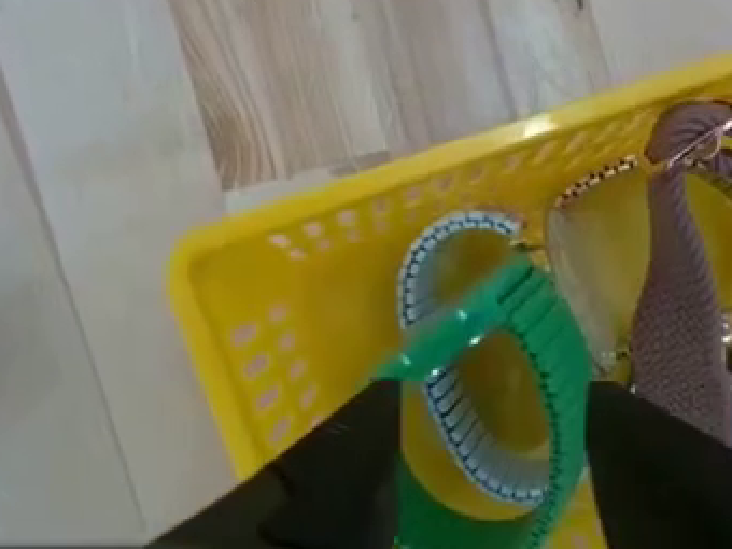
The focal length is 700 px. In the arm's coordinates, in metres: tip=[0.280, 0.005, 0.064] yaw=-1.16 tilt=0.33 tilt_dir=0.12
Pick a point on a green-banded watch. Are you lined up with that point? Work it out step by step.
Green-banded watch: pixel (494, 427)
Where the gripper would land: (448, 355)
Error right in the picture ≈ 0.014 m
Error up in the picture ≈ -0.019 m
Picture right, in the arm's axes = (cos(yaw), sin(yaw)) = (cos(-1.16), sin(-1.16)) = (0.399, -0.917)
Picture up, in the arm's axes = (-sin(yaw), cos(yaw)) = (0.917, 0.399)
Move = error right * picture right + error up * picture up = 0.014 * (0.399, -0.917) + (-0.019) * (0.917, 0.399) = (-0.012, -0.020) m
Goal = tip + move = (0.280, 0.005) + (-0.012, -0.020) = (0.268, -0.015) m
Distance to move = sqrt((-0.012)^2 + (-0.020)^2) = 0.023 m
Lined up (within 0.02 m)? 0.023 >= 0.02, so no
